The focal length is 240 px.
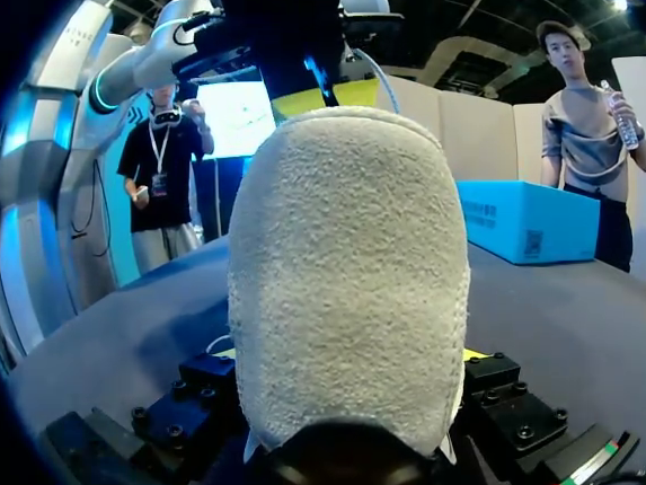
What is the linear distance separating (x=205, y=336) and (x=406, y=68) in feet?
18.915

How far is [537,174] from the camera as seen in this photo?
1.404 m

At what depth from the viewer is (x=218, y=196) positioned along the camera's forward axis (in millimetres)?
1742

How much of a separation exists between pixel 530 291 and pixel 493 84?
5.662 metres

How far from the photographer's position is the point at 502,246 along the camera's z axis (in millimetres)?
337

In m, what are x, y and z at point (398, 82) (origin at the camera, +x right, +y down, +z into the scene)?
(0.575, -1.336, 1.568)

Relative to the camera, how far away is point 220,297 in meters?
0.254

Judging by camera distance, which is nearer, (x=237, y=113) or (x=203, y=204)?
(x=237, y=113)

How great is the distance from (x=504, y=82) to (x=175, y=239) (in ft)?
19.242

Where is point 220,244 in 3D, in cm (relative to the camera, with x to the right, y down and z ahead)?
(-25.3, 0.1, 54.7)

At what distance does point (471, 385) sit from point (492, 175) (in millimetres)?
2286

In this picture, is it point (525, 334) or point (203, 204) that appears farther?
point (203, 204)

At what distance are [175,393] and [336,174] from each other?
0.283 feet

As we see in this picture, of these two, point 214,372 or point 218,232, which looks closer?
point 214,372

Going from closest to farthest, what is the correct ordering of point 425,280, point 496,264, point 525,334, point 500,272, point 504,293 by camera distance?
point 425,280 → point 525,334 → point 504,293 → point 500,272 → point 496,264

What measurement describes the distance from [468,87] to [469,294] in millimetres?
5739

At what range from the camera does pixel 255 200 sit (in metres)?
0.063

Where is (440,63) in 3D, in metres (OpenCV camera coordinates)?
(2.248, -3.775, 3.418)

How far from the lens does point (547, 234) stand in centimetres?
27.4

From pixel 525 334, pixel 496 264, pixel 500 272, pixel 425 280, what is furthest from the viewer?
pixel 496 264

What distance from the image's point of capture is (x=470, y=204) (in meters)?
0.453

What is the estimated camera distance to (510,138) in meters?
1.564

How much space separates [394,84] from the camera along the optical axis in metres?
1.565
